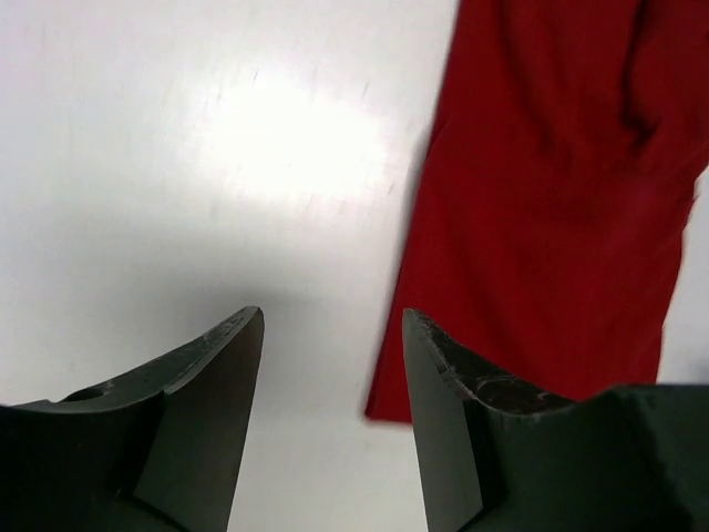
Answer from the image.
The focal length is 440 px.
[INFO] distance the surface at 653,53 to the surface at 26,305 (meters): 0.424
[INFO] lens-to-surface at 102,368 distance (meters): 0.263
[INFO] depth reading for the surface at 653,53 (meters): 0.286
[INFO] the surface at 309,292 distance from the surface at 478,448 (meters): 0.226
[INFO] the surface at 478,448 vs the surface at 579,20 closest: surface at 478,448
[INFO] the surface at 297,279 camera range (meters): 0.280
[INFO] the surface at 26,305 distance from lens (meters): 0.249
